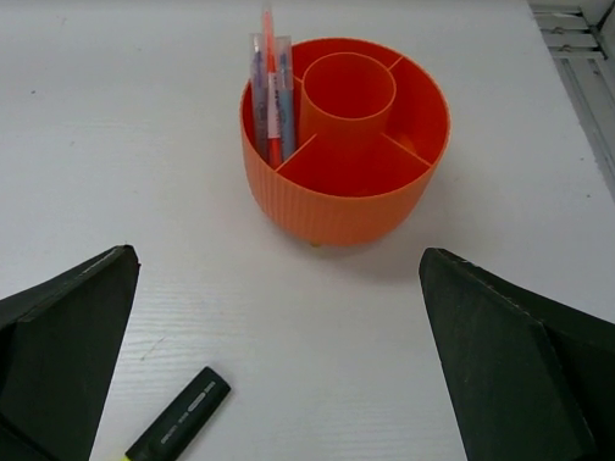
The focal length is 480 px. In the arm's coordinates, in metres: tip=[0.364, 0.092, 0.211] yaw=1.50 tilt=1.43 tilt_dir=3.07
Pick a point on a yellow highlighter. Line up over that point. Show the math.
Yellow highlighter: at (159, 448)
Where the gripper would land: (275, 390)
Offset right in the picture ≈ -0.073 m
Offset up in the picture ≈ -0.037 m
Picture right, in the arm's axes = (cos(yaw), sin(yaw)) = (cos(1.50), sin(1.50)) = (0.071, 0.997)
Picture up, in the arm's axes = (-sin(yaw), cos(yaw)) = (-0.997, 0.071)
Move = offset right × picture right + offset up × picture up = -0.073 × (0.071, 0.997) + (-0.037) × (-0.997, 0.071) = (0.032, -0.075) m
Goal = tip + move = (0.364, 0.092) + (0.032, -0.075) = (0.396, 0.017) m
Length of the move = √(0.032² + (-0.075)²) = 0.082 m
Lined up already (within 0.02 m)? 0.082 ≥ 0.02, so no
